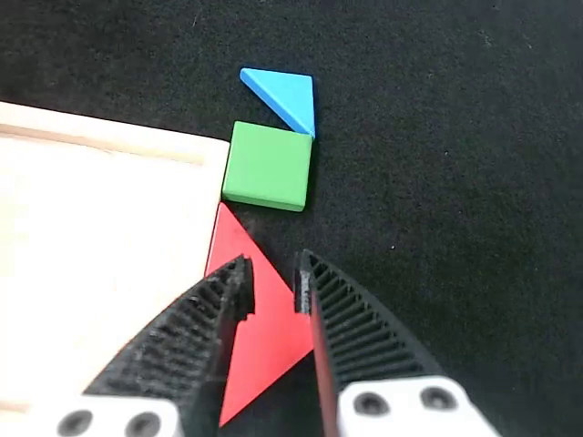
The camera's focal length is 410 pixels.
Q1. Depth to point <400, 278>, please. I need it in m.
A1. Around 0.177 metres.

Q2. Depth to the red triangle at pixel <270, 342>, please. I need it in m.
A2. Around 0.158 metres.

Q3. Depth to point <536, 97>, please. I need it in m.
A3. Around 0.225 metres.

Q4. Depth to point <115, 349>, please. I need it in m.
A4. Around 0.151 metres.

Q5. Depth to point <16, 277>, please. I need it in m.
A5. Around 0.155 metres.

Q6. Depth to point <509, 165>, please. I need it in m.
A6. Around 0.206 metres.

